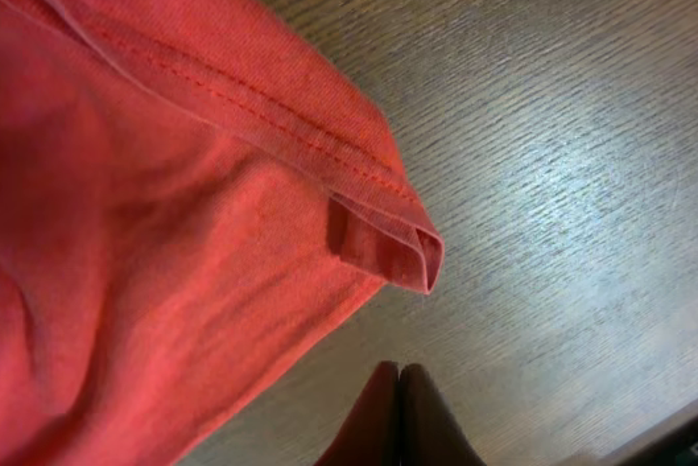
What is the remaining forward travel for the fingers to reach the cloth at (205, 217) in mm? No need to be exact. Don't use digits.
fifty-four millimetres
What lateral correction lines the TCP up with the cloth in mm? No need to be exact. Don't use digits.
sixty-two millimetres left
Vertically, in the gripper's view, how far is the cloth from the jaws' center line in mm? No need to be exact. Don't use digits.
seventeen millimetres up
